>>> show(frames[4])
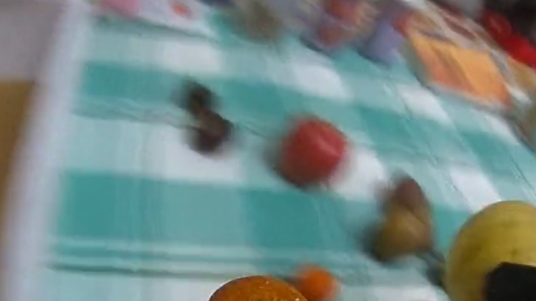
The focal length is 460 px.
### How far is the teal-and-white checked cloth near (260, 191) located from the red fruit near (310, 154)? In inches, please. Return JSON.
{"estimate_in": 2.2}

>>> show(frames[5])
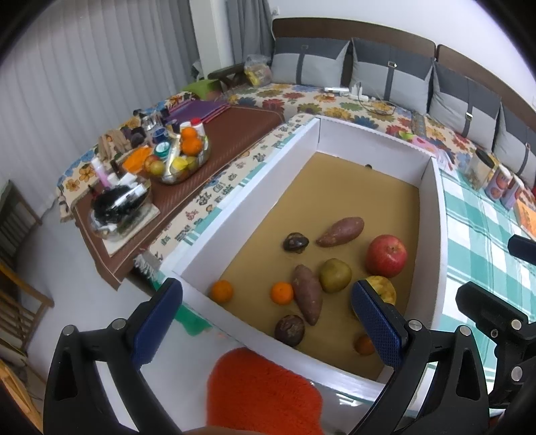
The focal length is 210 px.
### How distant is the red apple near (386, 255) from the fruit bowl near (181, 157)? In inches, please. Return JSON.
{"estimate_in": 22.8}

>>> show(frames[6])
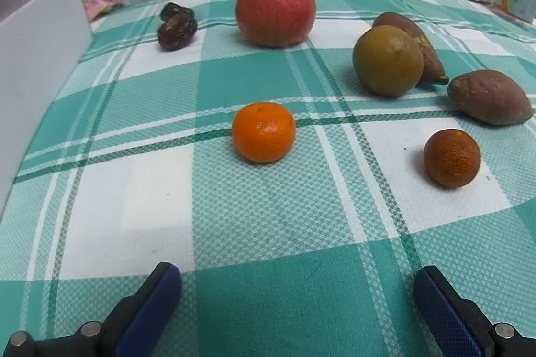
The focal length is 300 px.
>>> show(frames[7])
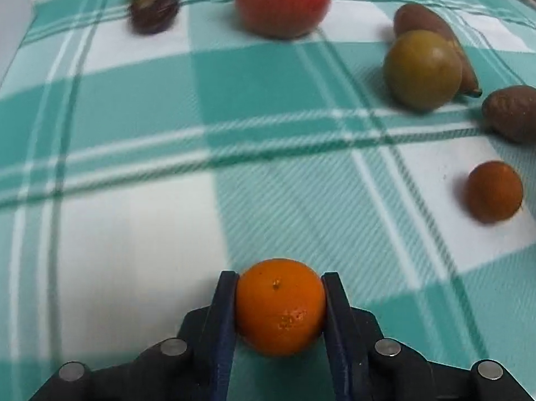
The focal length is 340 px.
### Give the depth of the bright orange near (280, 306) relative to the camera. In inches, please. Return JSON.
{"estimate_in": 3.6}

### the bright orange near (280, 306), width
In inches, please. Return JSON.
{"estimate_in": 1.0}

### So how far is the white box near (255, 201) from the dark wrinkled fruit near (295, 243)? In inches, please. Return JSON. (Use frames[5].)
{"estimate_in": 3.6}

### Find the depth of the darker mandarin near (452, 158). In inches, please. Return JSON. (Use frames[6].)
{"estimate_in": 5.0}

